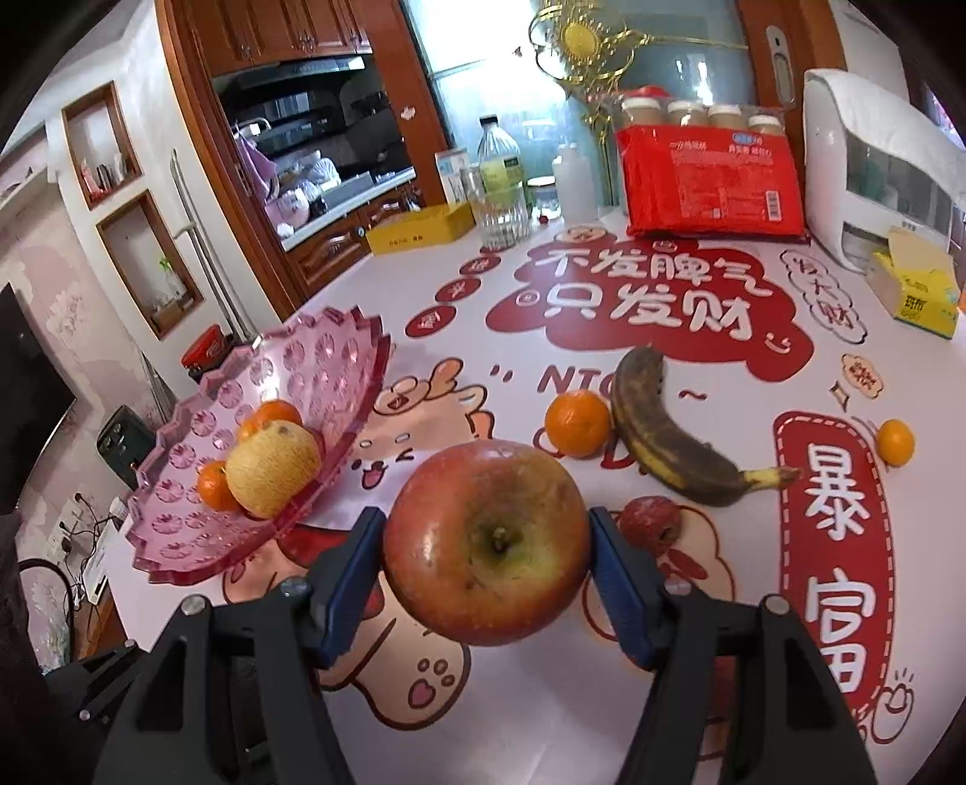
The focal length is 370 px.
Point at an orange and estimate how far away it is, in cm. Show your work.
Location: (578, 418)
Opposite edges: (577, 390), (577, 457)
Apparent span = 457 - 390 = 67 px
Actual span ~ 3.9 cm
Distance from the camera = focal length * actual span / apparent span = 370 * 3.9 / 67 = 21.5 cm
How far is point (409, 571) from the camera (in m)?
0.09
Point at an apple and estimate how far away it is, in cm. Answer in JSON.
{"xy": [488, 527], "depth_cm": 10.0}
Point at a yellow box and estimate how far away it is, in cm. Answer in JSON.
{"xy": [441, 224], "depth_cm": 55.2}
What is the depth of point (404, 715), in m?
0.14
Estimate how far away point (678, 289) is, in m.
0.33
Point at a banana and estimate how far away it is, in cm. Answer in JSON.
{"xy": [682, 462], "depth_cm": 17.1}
